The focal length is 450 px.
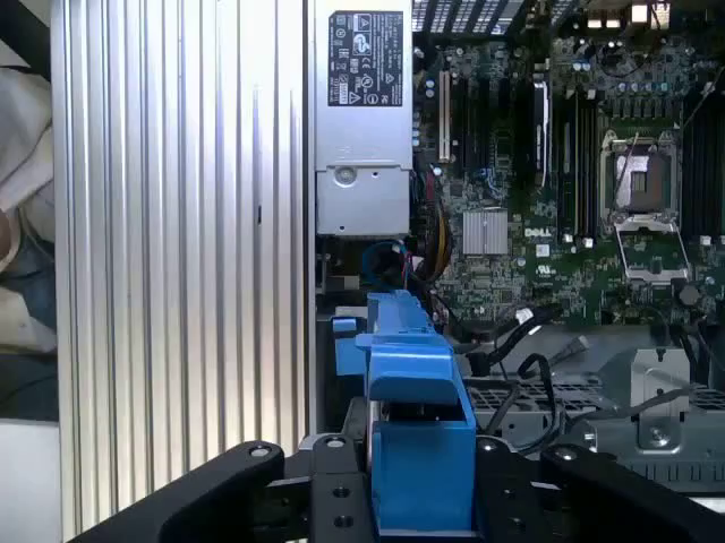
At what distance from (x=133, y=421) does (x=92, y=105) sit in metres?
0.336

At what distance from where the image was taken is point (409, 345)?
11.4cm

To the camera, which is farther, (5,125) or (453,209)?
(5,125)

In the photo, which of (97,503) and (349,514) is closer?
(349,514)

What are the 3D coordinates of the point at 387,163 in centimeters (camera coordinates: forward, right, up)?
(29.7, 1.6, 7.5)

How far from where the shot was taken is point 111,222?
46.7 cm

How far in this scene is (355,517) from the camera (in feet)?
0.273

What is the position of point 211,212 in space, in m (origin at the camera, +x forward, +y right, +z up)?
(0.466, -0.159, 0.068)

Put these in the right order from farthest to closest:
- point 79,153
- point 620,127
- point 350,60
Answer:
point 79,153 → point 620,127 → point 350,60

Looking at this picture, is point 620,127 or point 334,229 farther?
point 620,127

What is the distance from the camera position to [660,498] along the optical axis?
0.090 meters

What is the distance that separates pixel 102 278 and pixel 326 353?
291mm

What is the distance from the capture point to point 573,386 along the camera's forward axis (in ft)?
1.450

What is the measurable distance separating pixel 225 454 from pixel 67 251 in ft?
1.524

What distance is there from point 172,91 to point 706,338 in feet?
1.963

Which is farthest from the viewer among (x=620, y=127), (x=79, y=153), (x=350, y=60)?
(x=79, y=153)

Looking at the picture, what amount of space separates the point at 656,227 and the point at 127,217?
1.753ft

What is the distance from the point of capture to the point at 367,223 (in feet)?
0.989

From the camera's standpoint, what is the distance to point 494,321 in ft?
1.466

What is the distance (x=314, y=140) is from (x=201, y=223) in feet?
0.721

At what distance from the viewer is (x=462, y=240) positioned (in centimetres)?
44.1

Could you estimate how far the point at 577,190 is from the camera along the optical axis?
0.431 metres

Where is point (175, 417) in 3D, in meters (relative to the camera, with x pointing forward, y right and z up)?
(0.474, -0.201, -0.150)
